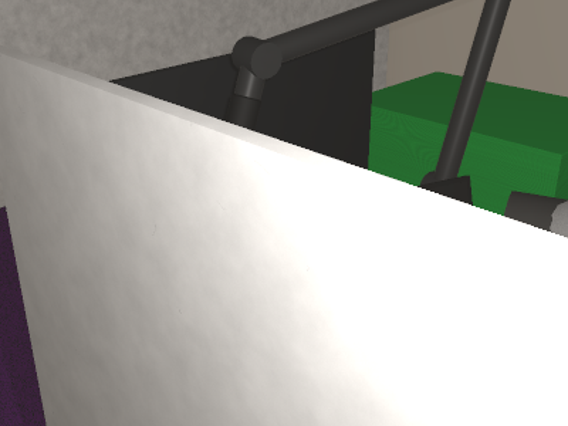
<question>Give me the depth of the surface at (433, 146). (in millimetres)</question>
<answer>It's 2447 mm away.</answer>
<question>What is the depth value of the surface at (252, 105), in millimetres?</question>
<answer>Maybe 1197 mm.</answer>
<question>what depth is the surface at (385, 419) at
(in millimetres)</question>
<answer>I'd estimate 501 mm.</answer>
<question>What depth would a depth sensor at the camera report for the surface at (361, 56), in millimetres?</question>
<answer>It's 1666 mm away.</answer>
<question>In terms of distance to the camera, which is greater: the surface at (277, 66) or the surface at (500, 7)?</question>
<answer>The surface at (500, 7) is the more distant one.</answer>
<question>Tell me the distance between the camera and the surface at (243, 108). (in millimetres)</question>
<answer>Its depth is about 1194 mm.</answer>
